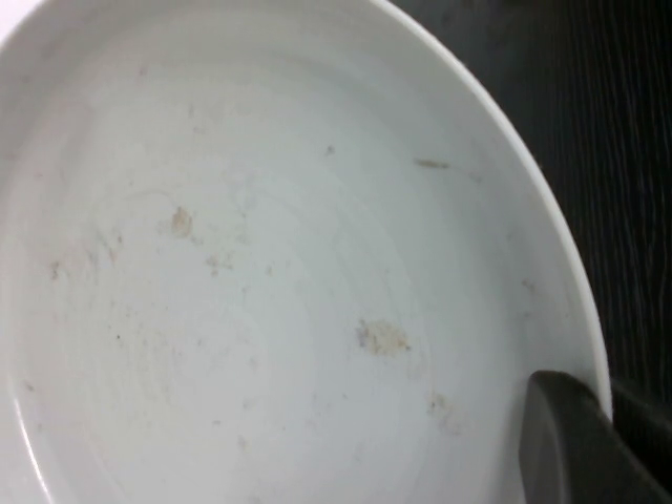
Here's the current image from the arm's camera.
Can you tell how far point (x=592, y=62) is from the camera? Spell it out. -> forty-nine centimetres
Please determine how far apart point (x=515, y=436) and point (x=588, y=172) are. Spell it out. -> thirty-four centimetres
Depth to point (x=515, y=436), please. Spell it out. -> fourteen centimetres
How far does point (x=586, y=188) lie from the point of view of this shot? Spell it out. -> forty-three centimetres
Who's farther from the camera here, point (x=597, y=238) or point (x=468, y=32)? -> point (x=468, y=32)
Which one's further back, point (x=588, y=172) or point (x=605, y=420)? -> point (x=588, y=172)
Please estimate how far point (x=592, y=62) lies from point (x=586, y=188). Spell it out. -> twelve centimetres
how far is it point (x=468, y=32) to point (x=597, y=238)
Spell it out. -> twenty-nine centimetres
